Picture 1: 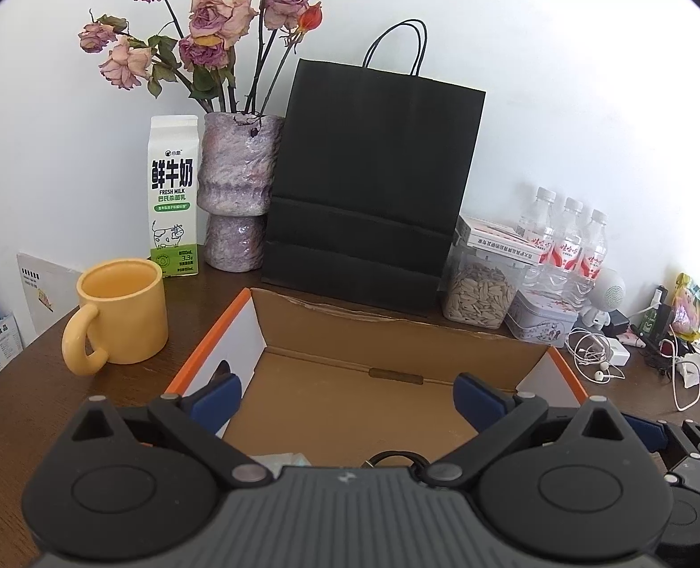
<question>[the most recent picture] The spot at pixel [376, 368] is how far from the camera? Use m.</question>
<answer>approximately 0.340 m</answer>
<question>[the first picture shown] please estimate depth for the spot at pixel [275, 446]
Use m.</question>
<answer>approximately 0.235 m</answer>
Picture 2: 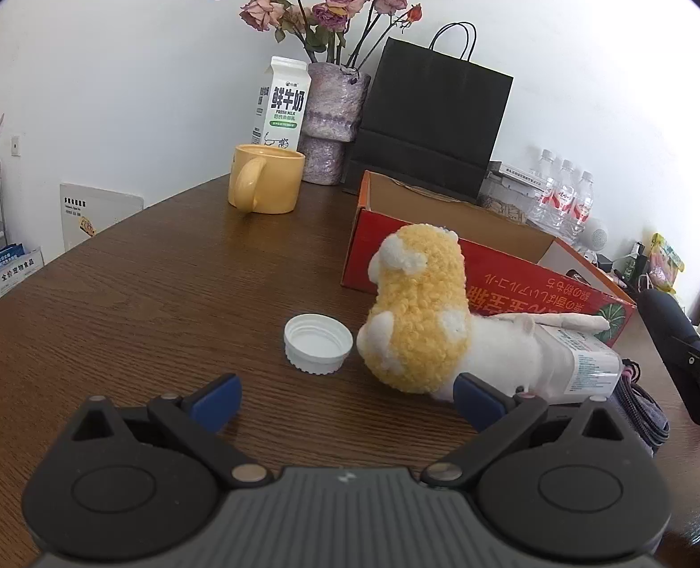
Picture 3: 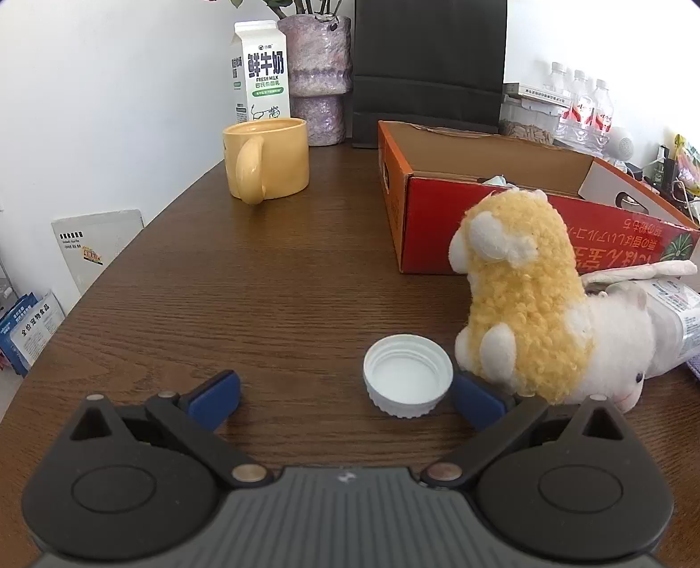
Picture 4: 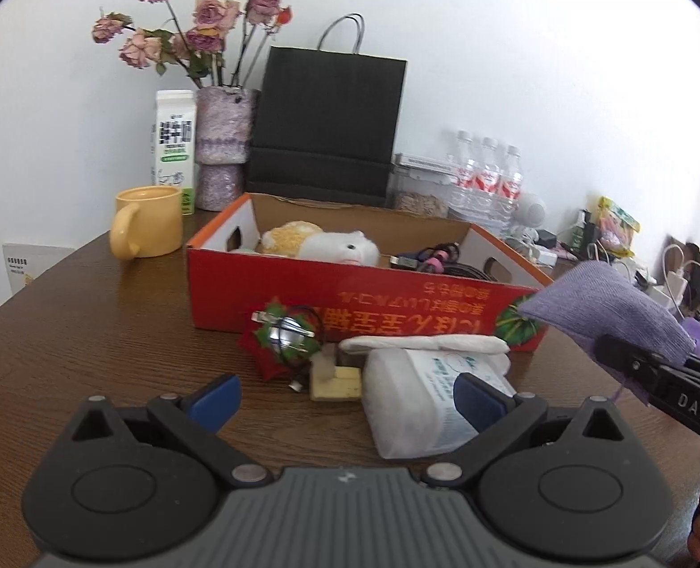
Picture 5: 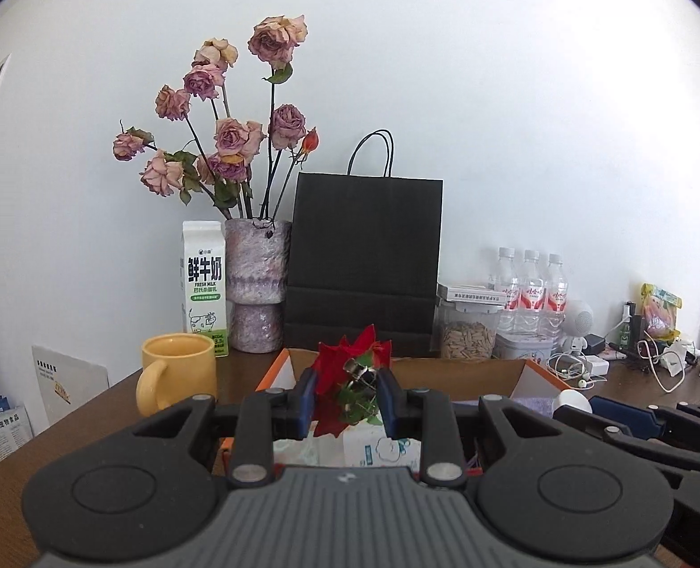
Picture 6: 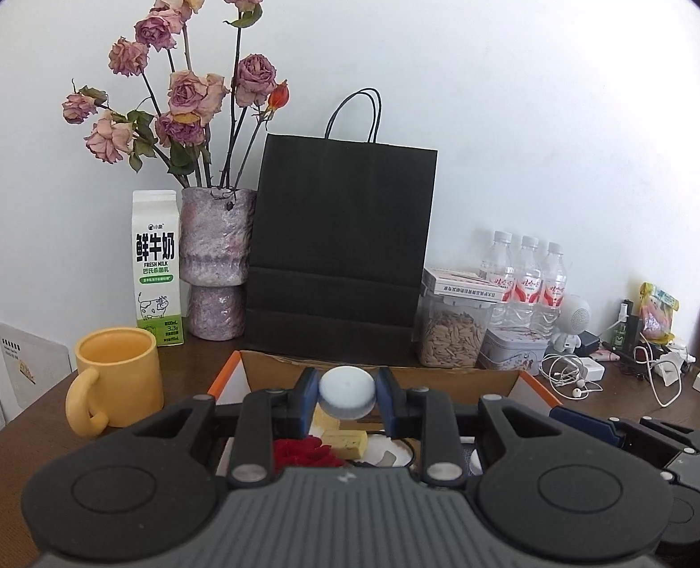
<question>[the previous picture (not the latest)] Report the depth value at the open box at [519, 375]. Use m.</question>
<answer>approximately 0.406 m</answer>
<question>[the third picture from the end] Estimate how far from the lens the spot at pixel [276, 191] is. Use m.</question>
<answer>approximately 0.584 m</answer>
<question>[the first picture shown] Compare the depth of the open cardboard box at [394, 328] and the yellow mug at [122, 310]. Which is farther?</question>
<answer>the open cardboard box</answer>
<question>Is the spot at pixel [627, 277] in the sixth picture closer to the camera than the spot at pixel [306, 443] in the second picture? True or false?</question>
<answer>false</answer>
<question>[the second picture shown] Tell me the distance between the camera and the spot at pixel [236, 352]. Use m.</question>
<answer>approximately 0.187 m</answer>
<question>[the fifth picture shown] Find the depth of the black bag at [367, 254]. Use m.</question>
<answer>approximately 0.556 m</answer>
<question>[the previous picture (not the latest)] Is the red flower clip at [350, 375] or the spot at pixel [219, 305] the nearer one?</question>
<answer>the red flower clip at [350, 375]</answer>
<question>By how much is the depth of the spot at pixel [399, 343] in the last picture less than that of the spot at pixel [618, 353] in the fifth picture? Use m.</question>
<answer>0.106 m</answer>
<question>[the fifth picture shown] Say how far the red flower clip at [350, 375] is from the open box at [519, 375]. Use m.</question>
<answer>approximately 0.361 m</answer>
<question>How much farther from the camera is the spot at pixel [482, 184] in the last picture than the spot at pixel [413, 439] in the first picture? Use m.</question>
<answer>0.292 m</answer>
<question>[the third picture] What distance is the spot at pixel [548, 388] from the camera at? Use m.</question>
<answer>approximately 0.107 m</answer>
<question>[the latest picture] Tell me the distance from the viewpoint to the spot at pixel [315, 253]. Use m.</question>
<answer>approximately 0.475 m</answer>
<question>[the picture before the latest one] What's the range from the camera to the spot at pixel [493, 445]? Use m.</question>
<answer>approximately 0.073 m</answer>
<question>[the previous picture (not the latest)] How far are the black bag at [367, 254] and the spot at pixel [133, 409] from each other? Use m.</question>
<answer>approximately 0.426 m</answer>
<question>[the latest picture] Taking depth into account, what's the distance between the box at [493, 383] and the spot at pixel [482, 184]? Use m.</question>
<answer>approximately 0.372 m</answer>
